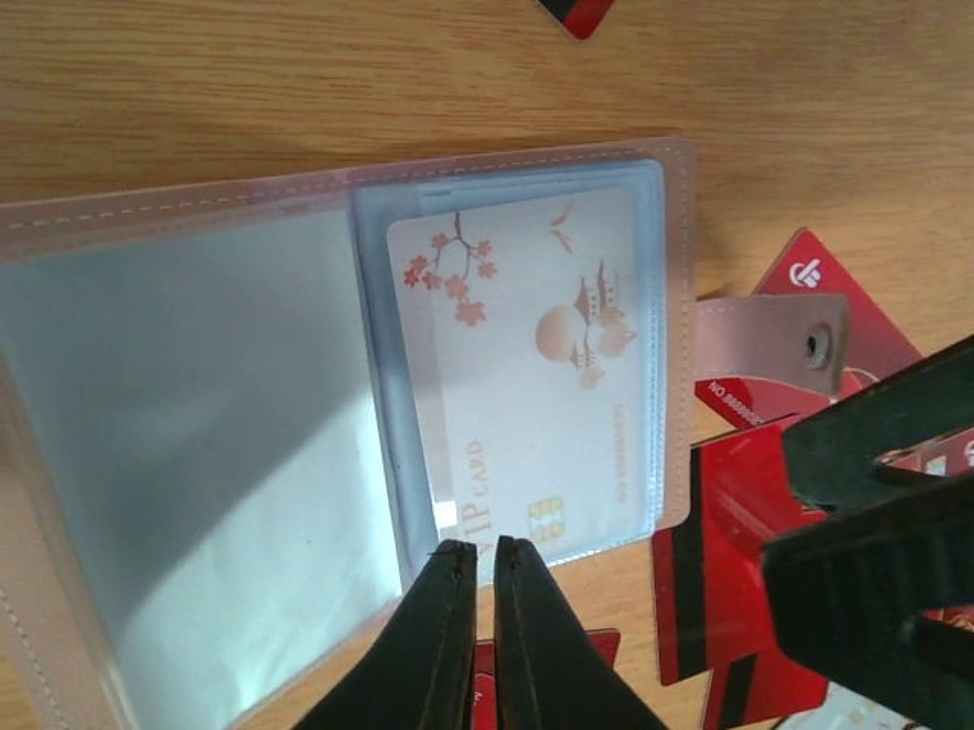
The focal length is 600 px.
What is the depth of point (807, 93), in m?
0.147
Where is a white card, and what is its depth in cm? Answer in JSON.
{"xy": [519, 300], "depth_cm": 12.7}
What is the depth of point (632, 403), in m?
0.145
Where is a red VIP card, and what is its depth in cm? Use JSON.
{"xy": [580, 22], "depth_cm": 12.5}
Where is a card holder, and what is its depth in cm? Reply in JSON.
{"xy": [224, 495], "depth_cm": 10.1}
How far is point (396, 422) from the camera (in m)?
0.127
